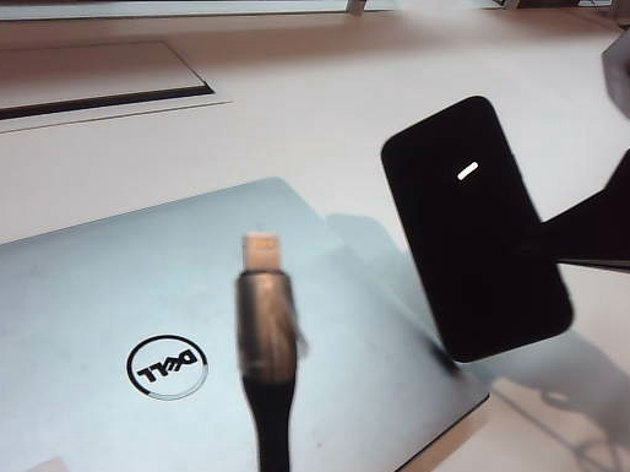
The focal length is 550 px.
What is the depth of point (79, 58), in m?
0.490
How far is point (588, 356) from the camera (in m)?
0.431
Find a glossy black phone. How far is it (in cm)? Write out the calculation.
Position in the image: (498, 297)
Endpoints: (429, 117), (516, 346)
Size in pixels = √((516 - 429)² + (346 - 117)²) = 245 px
Real size ≈ 15.7 cm
Depth = focal length · real size / size in pixels = 550 · 15.7 / 245 = 35.2 cm
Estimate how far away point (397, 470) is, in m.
0.293
